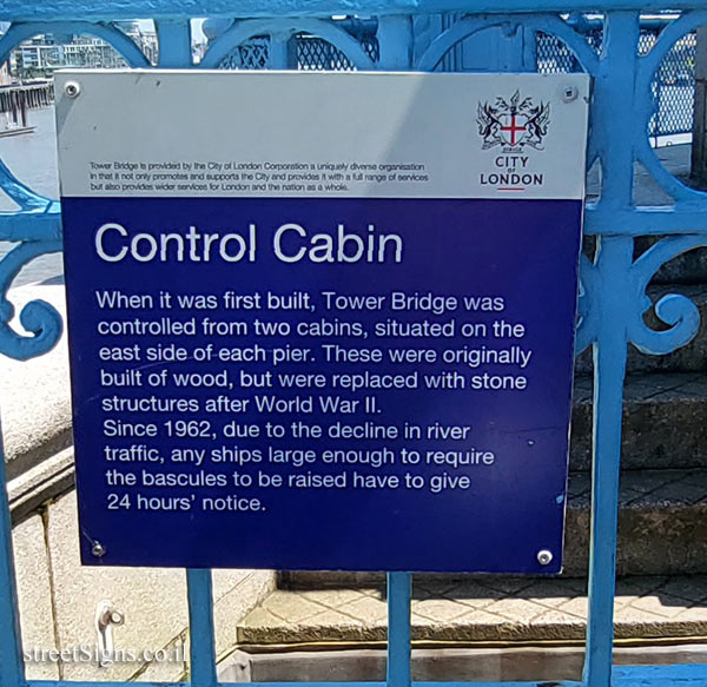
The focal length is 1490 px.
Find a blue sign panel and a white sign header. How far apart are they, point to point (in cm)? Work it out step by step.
Blue sign panel: at (318, 365), depth ≈ 117.9 cm
White sign header: at (334, 145), depth ≈ 113.5 cm
Gap in the image plane ≈ 16.9 cm
Depth gap = 117.9 - 113.5 = 4.4 cm
Total distance = √(gap in the image plane² + depth gap²) = √(16.9² + 4.4²) = 17.5 cm
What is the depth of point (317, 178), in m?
1.141
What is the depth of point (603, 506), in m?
1.217
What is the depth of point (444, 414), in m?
1.185
